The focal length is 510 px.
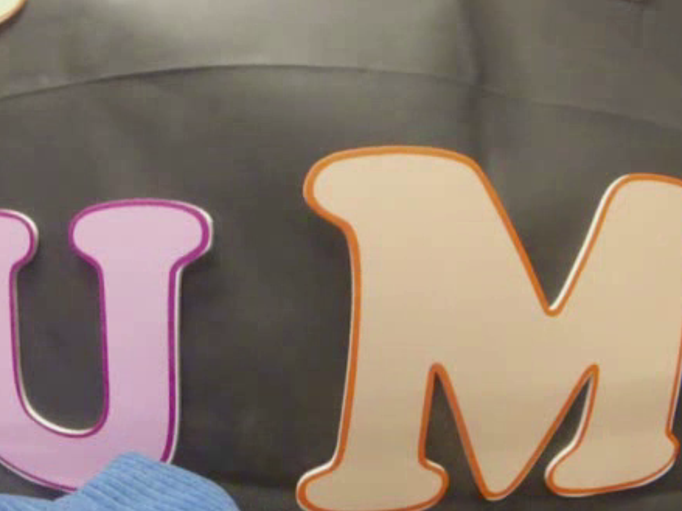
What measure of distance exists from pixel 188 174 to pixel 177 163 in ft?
0.050

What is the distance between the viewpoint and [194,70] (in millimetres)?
390

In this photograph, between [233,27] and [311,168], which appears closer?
[311,168]

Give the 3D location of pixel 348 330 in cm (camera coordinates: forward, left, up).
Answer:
(34.6, -0.6, -5.9)

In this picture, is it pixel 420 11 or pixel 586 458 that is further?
pixel 420 11

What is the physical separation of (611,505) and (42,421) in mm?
512

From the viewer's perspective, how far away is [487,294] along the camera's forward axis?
34.4 centimetres

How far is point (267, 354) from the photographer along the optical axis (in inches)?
13.69

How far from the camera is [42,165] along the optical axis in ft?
1.267

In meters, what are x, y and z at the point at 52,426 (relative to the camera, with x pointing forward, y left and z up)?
(0.347, 0.244, -0.163)

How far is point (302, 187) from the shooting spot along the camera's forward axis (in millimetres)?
366

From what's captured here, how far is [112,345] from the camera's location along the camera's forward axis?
357 millimetres

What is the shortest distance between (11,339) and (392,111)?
39.6 centimetres

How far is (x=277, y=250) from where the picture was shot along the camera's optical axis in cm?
35.9

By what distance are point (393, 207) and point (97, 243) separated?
0.775ft

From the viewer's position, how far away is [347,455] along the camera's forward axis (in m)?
0.327

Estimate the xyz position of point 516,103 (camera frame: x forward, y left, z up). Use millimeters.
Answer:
(393, -155, 149)

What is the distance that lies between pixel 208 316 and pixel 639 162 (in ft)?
1.314

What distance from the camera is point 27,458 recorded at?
336 mm

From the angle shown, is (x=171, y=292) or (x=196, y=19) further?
(x=196, y=19)

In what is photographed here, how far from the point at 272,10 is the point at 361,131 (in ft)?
0.563
